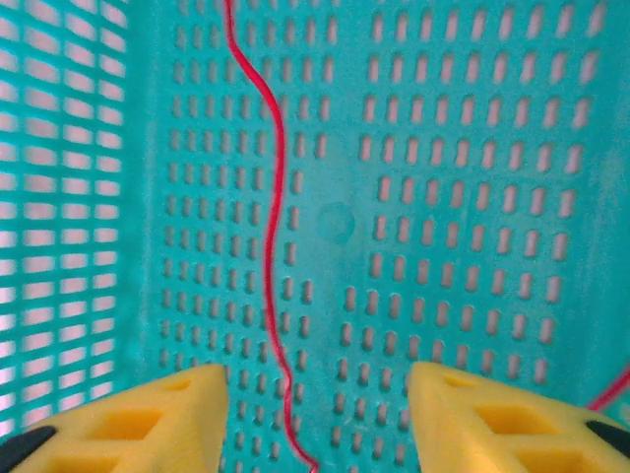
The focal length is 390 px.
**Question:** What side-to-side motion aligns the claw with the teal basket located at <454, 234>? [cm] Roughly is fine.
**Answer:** right: 5 centimeters

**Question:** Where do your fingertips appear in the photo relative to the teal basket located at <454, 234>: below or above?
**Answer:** below

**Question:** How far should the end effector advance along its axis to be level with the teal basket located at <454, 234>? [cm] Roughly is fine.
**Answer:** 6 centimeters

